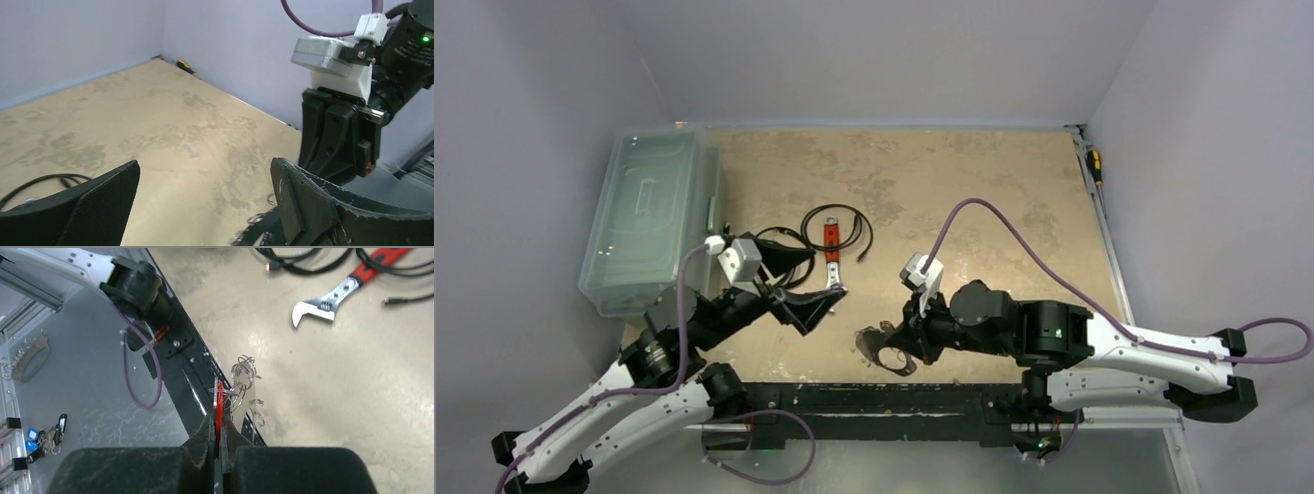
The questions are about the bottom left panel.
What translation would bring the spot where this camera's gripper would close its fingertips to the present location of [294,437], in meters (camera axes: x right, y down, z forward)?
(0.119, 0.075, 0.204)

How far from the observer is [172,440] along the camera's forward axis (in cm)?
41.3

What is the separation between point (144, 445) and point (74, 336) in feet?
1.173

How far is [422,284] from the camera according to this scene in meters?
0.345

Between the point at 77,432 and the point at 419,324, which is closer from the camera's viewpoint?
the point at 419,324

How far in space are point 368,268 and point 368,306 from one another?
63mm

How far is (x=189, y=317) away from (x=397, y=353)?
14.77 inches

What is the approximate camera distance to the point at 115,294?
0.351 m

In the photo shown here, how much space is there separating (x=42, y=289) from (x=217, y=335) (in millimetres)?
508

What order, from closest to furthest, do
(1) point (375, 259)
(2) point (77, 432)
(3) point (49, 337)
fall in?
1. (1) point (375, 259)
2. (2) point (77, 432)
3. (3) point (49, 337)

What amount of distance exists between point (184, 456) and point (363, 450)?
364 millimetres

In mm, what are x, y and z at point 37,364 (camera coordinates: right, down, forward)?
(-492, -24, 591)

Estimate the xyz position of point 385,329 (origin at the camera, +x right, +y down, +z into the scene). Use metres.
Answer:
(0.259, -0.069, 0.346)

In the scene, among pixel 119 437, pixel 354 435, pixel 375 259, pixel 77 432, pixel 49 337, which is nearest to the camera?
pixel 354 435

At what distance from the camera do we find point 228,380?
41.3 cm

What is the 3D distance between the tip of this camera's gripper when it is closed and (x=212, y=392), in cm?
26.6

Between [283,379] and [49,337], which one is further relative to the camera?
[49,337]

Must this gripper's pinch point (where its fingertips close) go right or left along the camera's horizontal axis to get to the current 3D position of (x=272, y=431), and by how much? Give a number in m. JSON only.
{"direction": "right", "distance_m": 0.086}

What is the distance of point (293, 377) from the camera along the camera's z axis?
0.376 meters

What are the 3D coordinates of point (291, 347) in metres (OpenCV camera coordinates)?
(0.123, -0.047, 0.388)

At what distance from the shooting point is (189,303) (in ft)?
1.590

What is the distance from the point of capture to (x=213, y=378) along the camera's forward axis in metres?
0.421

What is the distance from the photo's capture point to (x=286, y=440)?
35.6cm

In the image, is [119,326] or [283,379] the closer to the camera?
[283,379]

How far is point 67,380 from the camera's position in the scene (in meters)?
0.542

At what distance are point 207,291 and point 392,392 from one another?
38.1cm

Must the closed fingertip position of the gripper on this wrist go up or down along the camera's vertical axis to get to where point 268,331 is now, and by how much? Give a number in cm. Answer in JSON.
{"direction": "up", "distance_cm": 10.5}
